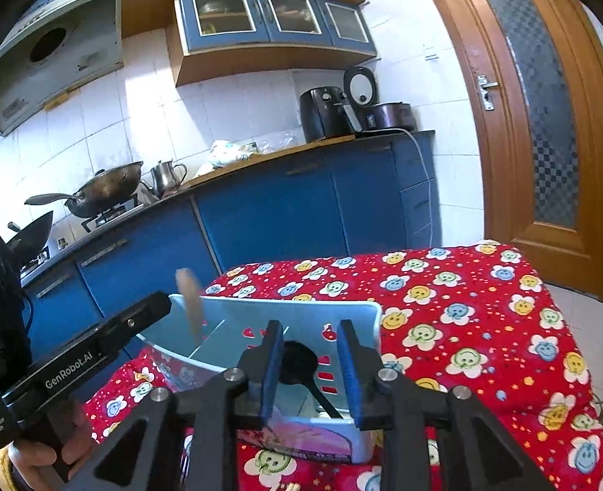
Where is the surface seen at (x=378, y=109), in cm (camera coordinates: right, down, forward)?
(39.1, -71.0, 112.7)

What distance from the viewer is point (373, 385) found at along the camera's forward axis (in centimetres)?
7.1

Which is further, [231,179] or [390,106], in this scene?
[390,106]

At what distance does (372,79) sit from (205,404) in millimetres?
1648

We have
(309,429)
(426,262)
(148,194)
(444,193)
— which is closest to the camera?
(309,429)

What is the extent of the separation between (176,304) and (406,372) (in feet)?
0.721

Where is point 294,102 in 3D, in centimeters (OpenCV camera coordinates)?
(-4.6, -81.1, 126.5)

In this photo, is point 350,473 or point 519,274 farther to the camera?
point 519,274

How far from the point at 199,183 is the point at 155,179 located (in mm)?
470

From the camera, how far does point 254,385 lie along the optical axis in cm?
7.2

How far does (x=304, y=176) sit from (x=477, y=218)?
101.6cm

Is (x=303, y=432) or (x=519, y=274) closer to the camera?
(x=303, y=432)

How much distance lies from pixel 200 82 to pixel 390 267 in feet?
4.031

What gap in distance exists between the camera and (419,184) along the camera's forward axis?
117.1cm

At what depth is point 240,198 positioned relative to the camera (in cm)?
69.8

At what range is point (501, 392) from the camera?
0.416ft

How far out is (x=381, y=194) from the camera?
1020mm

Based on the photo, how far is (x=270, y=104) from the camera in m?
1.199

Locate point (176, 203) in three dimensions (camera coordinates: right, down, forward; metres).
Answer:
(-0.332, -0.117, 0.602)

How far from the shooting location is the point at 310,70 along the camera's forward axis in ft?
4.158

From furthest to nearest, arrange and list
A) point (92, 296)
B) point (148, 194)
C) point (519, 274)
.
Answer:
point (148, 194) → point (92, 296) → point (519, 274)

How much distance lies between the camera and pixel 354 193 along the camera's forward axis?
936 millimetres

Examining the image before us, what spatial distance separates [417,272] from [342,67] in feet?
5.131
